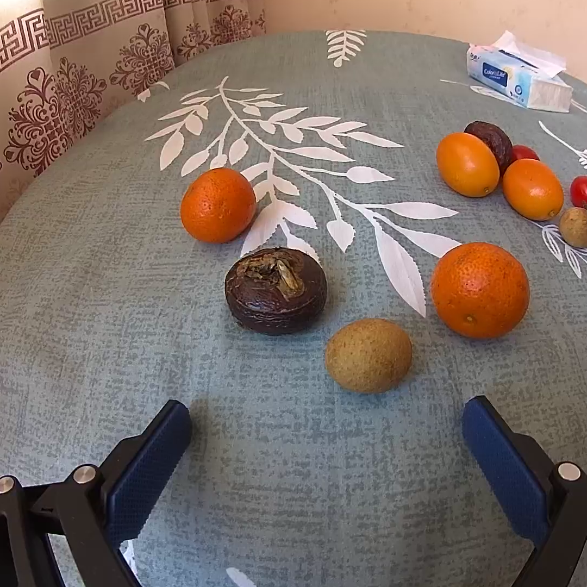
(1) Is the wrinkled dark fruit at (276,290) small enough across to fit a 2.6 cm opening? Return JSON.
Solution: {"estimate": false}
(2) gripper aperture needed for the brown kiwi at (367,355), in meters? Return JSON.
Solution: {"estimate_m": 0.029}
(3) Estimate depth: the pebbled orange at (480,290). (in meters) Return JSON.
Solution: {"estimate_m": 0.107}
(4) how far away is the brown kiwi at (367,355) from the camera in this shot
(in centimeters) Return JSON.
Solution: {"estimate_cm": 10.2}
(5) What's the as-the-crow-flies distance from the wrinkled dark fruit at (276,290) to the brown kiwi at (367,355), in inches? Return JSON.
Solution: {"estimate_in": 1.6}
